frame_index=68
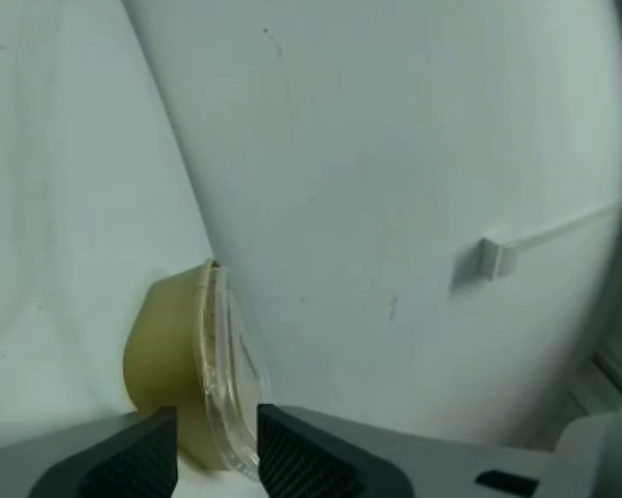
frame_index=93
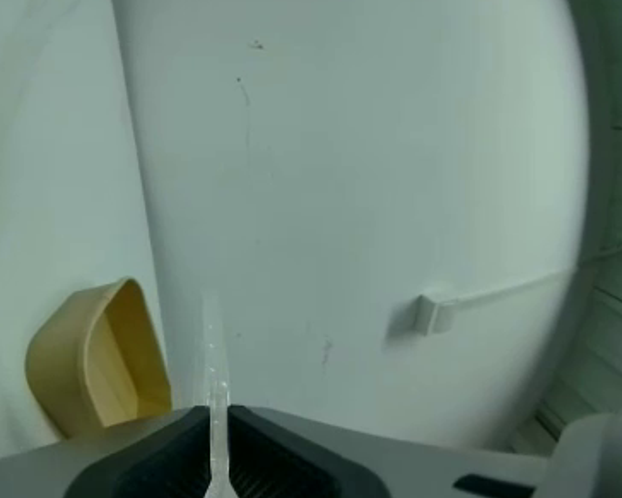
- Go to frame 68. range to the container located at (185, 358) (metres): 0.096
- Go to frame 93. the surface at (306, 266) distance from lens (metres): 0.470
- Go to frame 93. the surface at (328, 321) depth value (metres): 0.515
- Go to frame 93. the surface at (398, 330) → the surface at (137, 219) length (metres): 0.571
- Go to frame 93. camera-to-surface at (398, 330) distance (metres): 0.589
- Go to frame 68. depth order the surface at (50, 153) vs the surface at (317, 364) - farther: surface at (317, 364)
